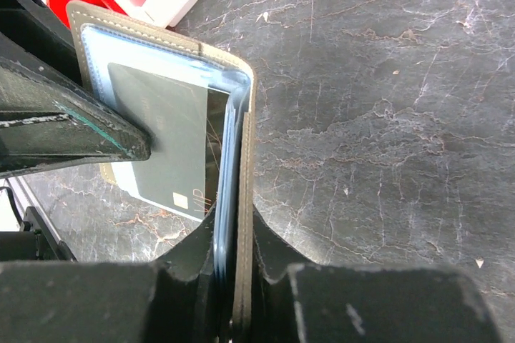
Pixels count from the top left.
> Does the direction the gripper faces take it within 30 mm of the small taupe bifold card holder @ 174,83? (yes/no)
no
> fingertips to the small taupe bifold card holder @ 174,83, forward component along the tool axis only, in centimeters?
1.7
